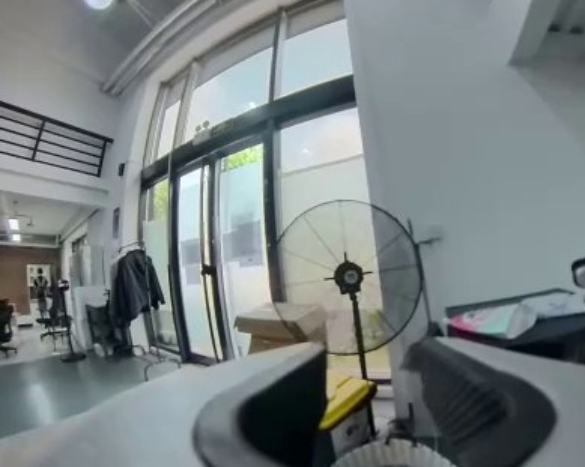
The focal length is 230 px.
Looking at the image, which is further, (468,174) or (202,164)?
(202,164)

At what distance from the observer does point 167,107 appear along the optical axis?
137.74 inches

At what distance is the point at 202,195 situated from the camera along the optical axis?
2.63 m

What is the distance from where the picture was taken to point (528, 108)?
32.21 inches

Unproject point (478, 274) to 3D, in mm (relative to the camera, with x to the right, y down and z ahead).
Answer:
(1036, 245, 996)

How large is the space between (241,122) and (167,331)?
293.8 centimetres

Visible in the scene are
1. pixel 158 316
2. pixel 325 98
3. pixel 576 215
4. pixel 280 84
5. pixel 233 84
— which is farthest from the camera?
pixel 158 316

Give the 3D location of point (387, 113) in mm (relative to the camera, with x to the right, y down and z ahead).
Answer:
(592, -820, 1324)

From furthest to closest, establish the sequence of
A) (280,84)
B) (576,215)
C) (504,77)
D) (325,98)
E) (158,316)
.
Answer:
1. (158,316)
2. (280,84)
3. (325,98)
4. (504,77)
5. (576,215)

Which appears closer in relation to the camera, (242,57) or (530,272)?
(530,272)

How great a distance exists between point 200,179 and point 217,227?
0.65 meters

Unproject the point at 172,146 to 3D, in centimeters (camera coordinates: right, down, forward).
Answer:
(-171.4, -117.2, 309.2)

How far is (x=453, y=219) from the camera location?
1089mm

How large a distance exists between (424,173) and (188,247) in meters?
2.61

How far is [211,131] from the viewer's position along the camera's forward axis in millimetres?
2561

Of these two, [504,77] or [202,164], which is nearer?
[504,77]

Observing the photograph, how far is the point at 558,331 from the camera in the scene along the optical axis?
1.071 feet

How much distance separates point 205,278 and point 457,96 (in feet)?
9.13

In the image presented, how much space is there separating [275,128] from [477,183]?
6.030 ft

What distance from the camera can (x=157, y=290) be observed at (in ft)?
9.43

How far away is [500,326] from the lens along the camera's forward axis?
439 mm

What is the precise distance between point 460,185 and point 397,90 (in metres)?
0.80

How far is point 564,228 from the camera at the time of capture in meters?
0.71
